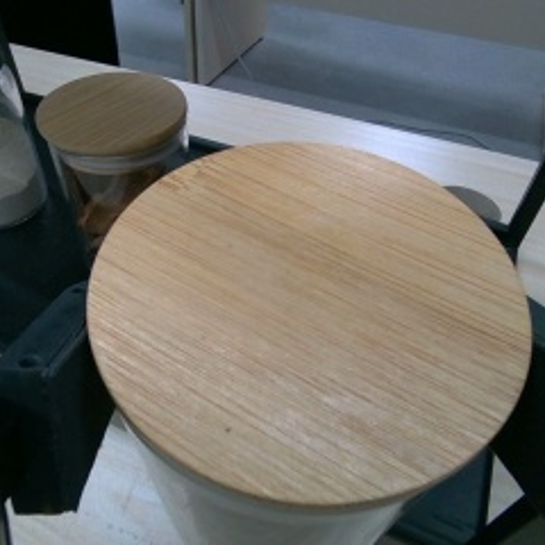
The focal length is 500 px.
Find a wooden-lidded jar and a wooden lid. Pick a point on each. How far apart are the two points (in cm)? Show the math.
Wooden-lidded jar: at (112, 119), depth ≈ 21.5 cm
Wooden lid: at (309, 303), depth ≈ 6.5 cm
Difference across the image ≈ 9.6 cm
Depth difference = 21.5 - 6.5 = 15.0 cm
Total distance = sqrt(difference across the image^2 + depth difference^2) = sqrt(9.6^2 + 15.0^2) = 17.8 cm
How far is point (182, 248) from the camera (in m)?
0.07
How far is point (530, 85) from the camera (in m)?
1.91
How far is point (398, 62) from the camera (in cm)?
201.6
